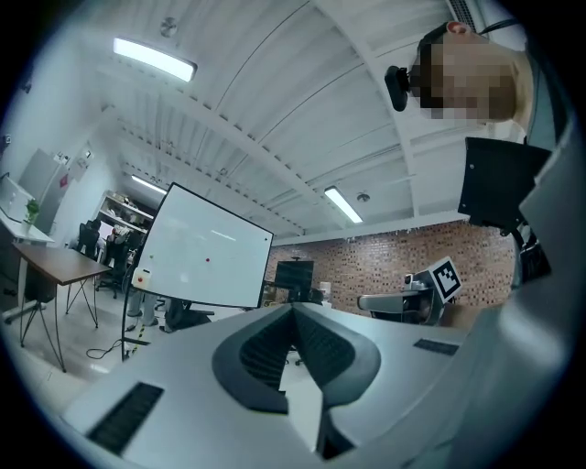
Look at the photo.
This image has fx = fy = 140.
Determine whether the point at [217, 237] is positioned farther from the camera than the point at [374, 218]. No.
how far away is the point at [306, 147] from the camera in this shot Approximately 2.39 meters.
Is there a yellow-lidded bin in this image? No.
Give the pixel coordinates of a bare brick wall. [385, 260]
